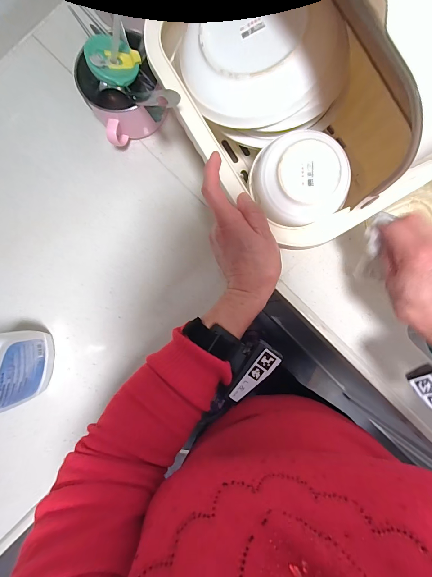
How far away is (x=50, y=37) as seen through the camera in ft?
1.581

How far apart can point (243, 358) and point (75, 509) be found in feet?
0.576

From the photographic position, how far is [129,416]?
0.245 meters

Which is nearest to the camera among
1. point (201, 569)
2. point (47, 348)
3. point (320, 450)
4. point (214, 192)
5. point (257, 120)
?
point (201, 569)

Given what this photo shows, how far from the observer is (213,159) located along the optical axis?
287 millimetres

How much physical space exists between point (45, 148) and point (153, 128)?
18.2cm

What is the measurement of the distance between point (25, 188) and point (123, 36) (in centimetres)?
27.1

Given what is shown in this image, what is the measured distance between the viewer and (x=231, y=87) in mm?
302

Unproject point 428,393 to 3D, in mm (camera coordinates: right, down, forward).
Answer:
(220, 109, 295)

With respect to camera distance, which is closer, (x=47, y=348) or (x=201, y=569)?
(x=201, y=569)

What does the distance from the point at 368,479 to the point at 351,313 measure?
27.5 cm

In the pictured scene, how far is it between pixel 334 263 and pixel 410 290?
0.524ft

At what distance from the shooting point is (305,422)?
12.66 inches

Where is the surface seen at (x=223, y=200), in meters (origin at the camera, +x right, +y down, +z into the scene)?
(0.008, -0.087, 0.280)

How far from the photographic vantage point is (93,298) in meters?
0.453

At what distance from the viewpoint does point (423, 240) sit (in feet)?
0.927

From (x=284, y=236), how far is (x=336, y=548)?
246 mm

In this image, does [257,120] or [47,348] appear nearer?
[257,120]

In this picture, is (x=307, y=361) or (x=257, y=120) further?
(x=307, y=361)

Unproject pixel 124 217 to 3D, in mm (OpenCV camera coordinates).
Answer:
(-149, -114, 461)

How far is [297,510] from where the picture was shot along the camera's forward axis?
0.564 ft

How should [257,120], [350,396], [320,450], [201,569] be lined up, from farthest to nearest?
[350,396] > [257,120] > [320,450] > [201,569]

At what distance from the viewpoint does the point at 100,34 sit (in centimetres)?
39.4
